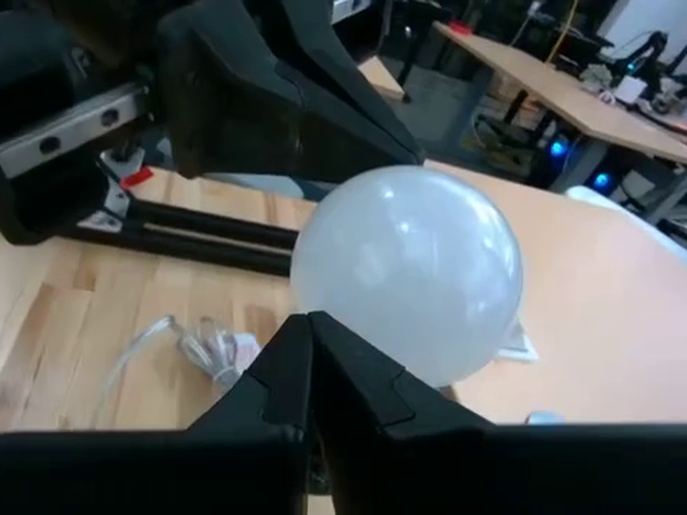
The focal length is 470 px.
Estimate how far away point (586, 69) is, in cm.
290.2
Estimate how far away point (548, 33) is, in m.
3.40
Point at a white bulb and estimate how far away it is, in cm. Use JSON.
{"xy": [408, 255], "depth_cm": 12.3}
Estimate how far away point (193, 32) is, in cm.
13.1
